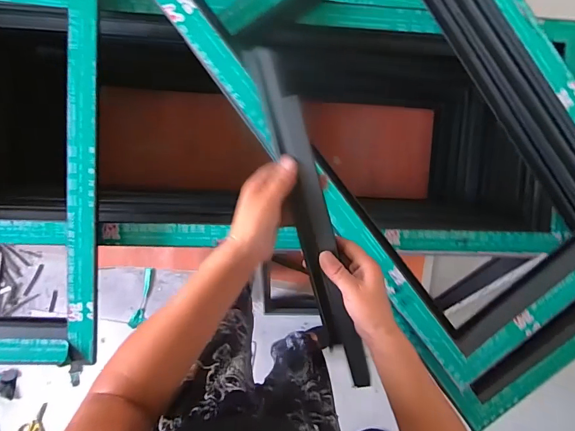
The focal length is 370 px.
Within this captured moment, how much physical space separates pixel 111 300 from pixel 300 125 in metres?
1.230

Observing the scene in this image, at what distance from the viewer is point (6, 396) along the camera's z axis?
141.5 centimetres

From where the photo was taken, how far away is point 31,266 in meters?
1.401

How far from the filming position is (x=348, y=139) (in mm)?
1344

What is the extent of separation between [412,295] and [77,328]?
23.07 inches

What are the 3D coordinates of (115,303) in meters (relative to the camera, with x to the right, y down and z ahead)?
(-0.624, 0.322, 1.398)

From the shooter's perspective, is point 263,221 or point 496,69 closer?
point 263,221

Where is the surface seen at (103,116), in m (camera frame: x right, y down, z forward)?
(-0.564, -0.305, 1.186)

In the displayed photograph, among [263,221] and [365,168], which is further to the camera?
[365,168]

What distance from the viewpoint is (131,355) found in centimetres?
39.7

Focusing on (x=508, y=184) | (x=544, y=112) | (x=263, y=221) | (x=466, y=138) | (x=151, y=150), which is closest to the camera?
(x=263, y=221)

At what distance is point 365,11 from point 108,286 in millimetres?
1222

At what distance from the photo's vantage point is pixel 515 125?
72.5cm

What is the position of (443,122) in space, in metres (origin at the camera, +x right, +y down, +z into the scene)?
(0.587, -0.348, 1.367)

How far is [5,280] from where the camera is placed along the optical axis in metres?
1.404

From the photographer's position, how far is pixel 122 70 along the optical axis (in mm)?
1187

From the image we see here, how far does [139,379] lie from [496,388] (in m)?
0.670

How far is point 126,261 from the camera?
1.389 meters

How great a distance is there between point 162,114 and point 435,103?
3.296 ft

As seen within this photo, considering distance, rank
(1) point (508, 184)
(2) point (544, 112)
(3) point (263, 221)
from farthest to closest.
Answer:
1. (1) point (508, 184)
2. (2) point (544, 112)
3. (3) point (263, 221)

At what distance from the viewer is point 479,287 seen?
3.883 ft

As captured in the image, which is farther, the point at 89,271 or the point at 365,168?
the point at 365,168

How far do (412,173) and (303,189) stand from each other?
1.045 m
